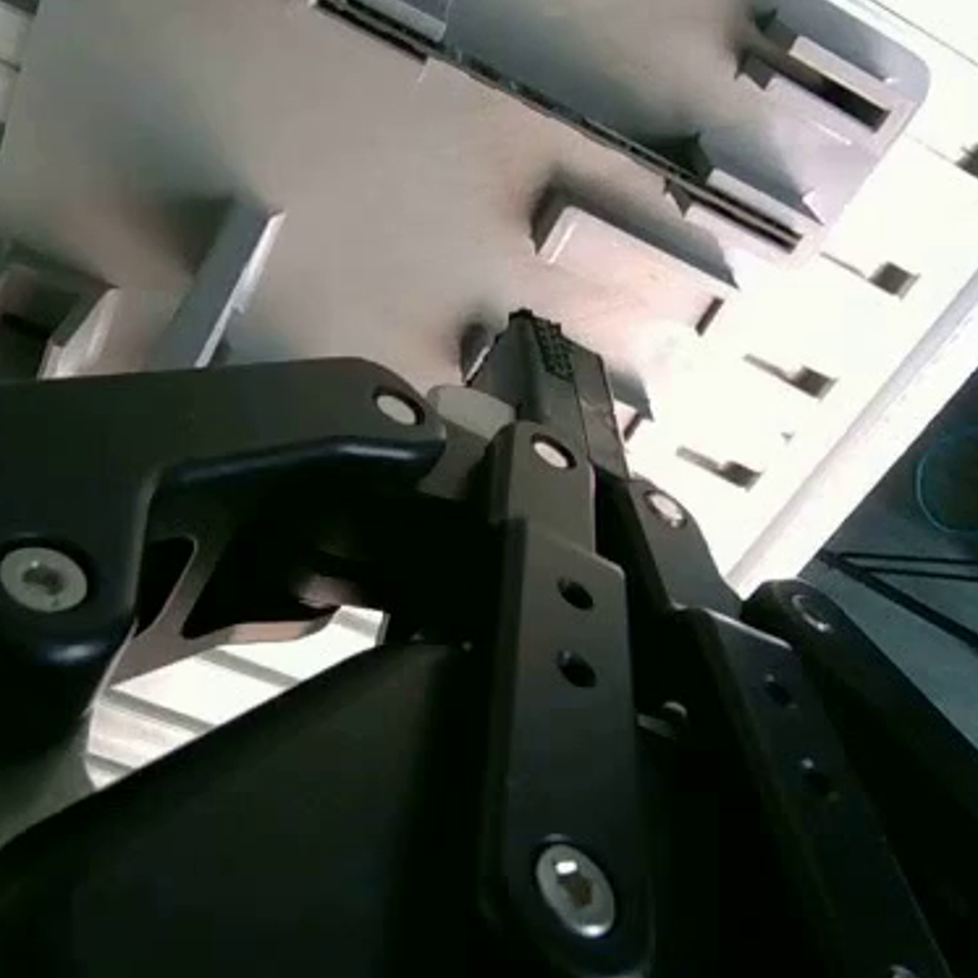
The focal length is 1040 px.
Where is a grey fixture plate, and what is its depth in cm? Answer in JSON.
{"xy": [195, 87], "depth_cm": 27.4}
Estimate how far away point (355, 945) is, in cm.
6.3
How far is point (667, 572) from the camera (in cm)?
11.4
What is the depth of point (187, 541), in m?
0.099
